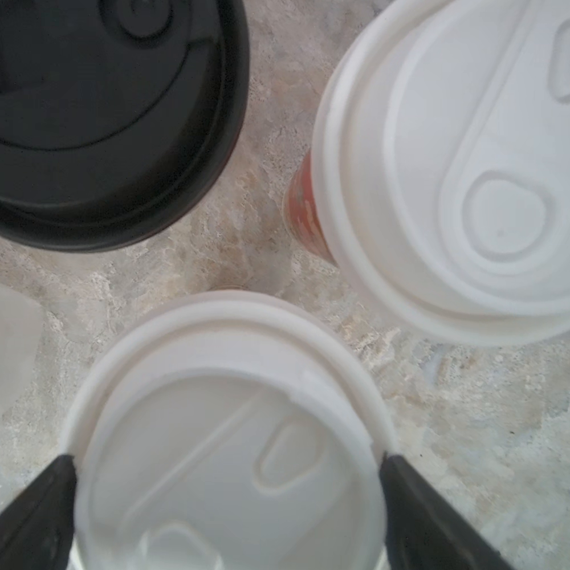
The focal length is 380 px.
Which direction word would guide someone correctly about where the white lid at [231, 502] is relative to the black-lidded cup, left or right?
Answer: right
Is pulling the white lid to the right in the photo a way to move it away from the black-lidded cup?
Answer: yes
